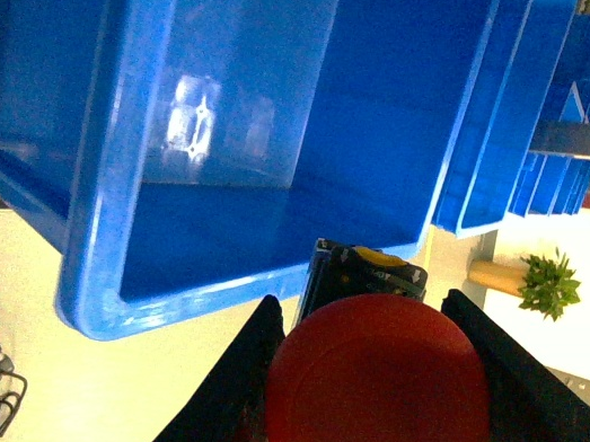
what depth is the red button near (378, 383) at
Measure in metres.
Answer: 0.072
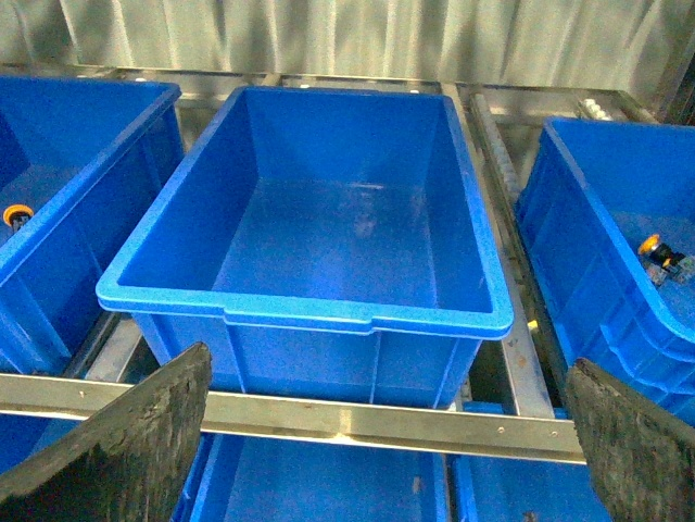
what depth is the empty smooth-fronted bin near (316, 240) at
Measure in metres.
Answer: 0.683
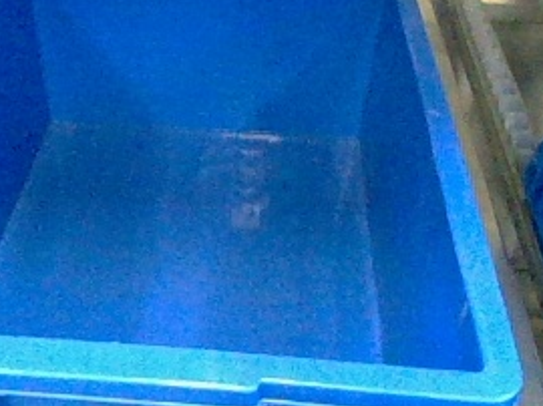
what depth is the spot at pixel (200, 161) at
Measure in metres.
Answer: 0.783
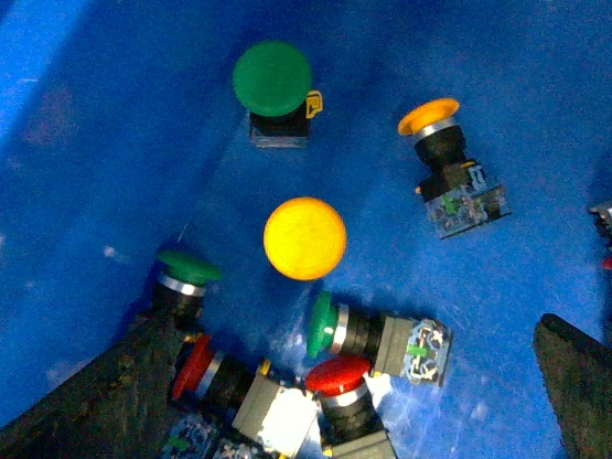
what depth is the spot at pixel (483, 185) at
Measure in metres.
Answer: 0.241
